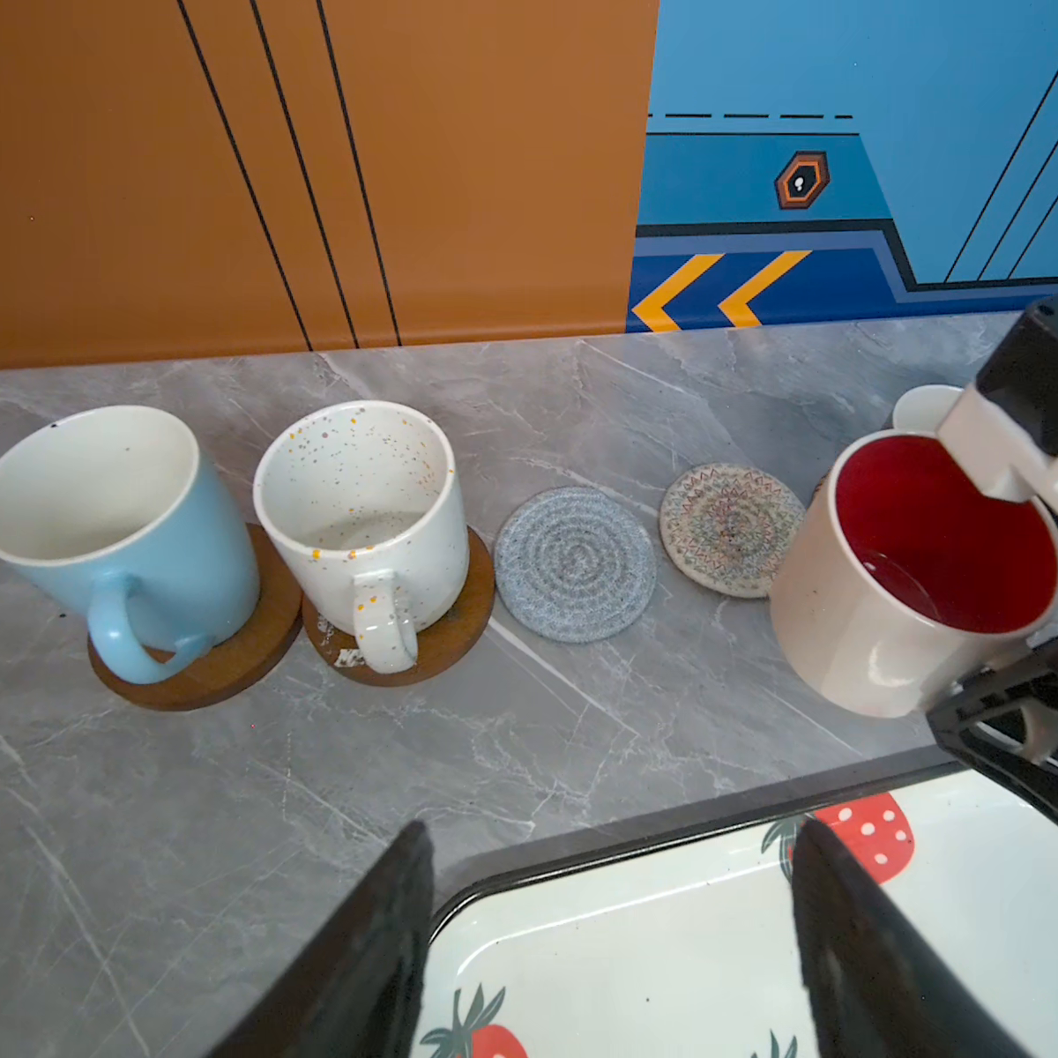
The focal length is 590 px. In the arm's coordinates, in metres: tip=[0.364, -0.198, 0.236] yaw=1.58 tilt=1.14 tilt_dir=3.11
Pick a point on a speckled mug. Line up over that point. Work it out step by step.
Speckled mug: pixel (369, 523)
Where the gripper would land: (560, 965)
Offset right in the image ≈ -0.127 m
Offset up in the image ≈ 0.205 m
Image right, in the arm's axes = (cos(yaw), sin(yaw)) = (cos(1.58), sin(1.58)) = (-0.009, 1.000)
Image up, in the arm's axes = (-sin(yaw), cos(yaw)) = (-1.000, -0.009)
Move = offset right * image right + offset up * image up = -0.127 * (-0.009, 1.000) + 0.205 * (-1.000, -0.009) = (-0.204, -0.129) m
Target = tip + move = (0.364, -0.198) + (-0.204, -0.129) = (0.160, -0.327) m
Distance to move = sqrt((-0.204)^2 + (-0.129)^2) = 0.241 m
Lined up already (within 0.02 m)? 0.241 >= 0.02, so no
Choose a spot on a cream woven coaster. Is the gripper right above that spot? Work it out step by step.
Cream woven coaster: pixel (731, 527)
Where the gripper would land: (560, 965)
Offset right in the image ≈ 0.103 m
Offset up in the image ≈ 0.229 m
Image right, in the arm's axes = (cos(yaw), sin(yaw)) = (cos(1.58), sin(1.58)) = (-0.009, 1.000)
Image up, in the arm's axes = (-sin(yaw), cos(yaw)) = (-1.000, -0.009)
Move = offset right * image right + offset up * image up = 0.103 * (-0.009, 1.000) + 0.229 * (-1.000, -0.009) = (-0.230, 0.101) m
Target = tip + move = (0.364, -0.198) + (-0.230, 0.101) = (0.134, -0.097) m
Distance to move = sqrt((-0.230)^2 + 0.101^2) = 0.251 m
Lined up (within 0.02 m)? 0.251 >= 0.02, so no
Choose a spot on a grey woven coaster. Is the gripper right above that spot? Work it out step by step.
Grey woven coaster: pixel (574, 562)
Where the gripper would land: (560, 965)
Offset right in the image ≈ -0.002 m
Offset up in the image ≈ 0.197 m
Image right, in the arm's axes = (cos(yaw), sin(yaw)) = (cos(1.58), sin(1.58)) = (-0.009, 1.000)
Image up, in the arm's axes = (-sin(yaw), cos(yaw)) = (-1.000, -0.009)
Move = offset right * image right + offset up * image up = -0.002 * (-0.009, 1.000) + 0.197 * (-1.000, -0.009) = (-0.197, -0.004) m
Target = tip + move = (0.364, -0.198) + (-0.197, -0.004) = (0.167, -0.202) m
Distance to move = sqrt((-0.197)^2 + (-0.004)^2) = 0.197 m
Lined up (within 0.02 m)? 0.197 >= 0.02, so no
